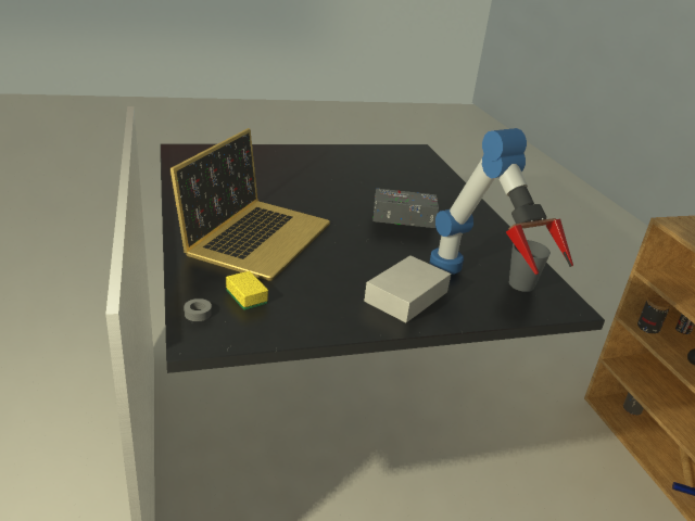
[request] Range to point (248, 411), in meters? A rough figure will do.
[reply] 2.3 m
[request] Find the depth of the box at (407, 288). Measure in meters. A rough figure will do.
[reply] 1.4 m
[request] What depth does the camera see the cup at (522, 271) at, in meters? A rough figure will do.
[reply] 1.5 m
[request] Taking the sponge at (247, 290) as the closer one, how much farther is point (551, 278), in meters? A rough figure will do.
[reply] 0.2 m
[request] Tell me the distance between the camera and point (514, 137). Measure in meters. A rough figure will do.
[reply] 1.3 m
[request] Distance of point (519, 197) from the lens, in meters? A rough figure will do.
[reply] 1.3 m
